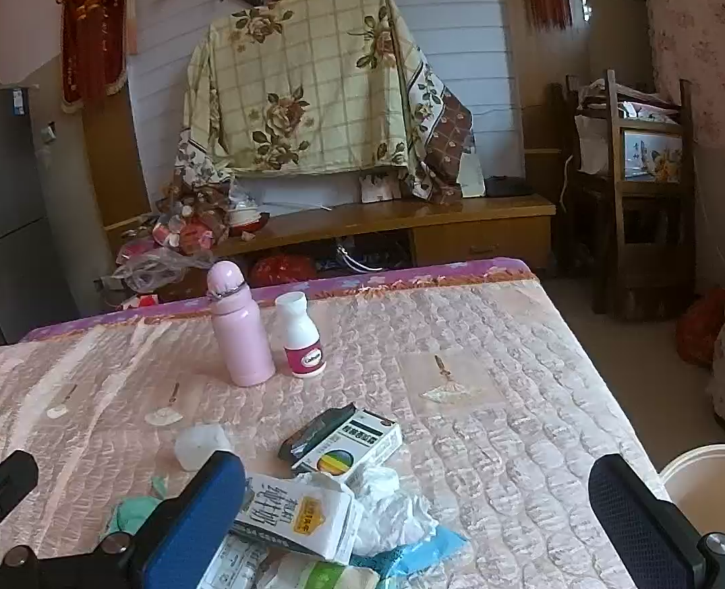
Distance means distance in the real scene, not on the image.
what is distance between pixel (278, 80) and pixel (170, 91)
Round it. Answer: roughly 2 feet
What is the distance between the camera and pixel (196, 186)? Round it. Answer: roughly 5 feet
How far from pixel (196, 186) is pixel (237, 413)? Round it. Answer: roughly 4 feet
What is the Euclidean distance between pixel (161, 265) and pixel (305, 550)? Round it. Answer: roughly 5 feet
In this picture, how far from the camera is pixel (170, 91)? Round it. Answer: roughly 5 feet
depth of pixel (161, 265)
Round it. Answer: roughly 5 feet
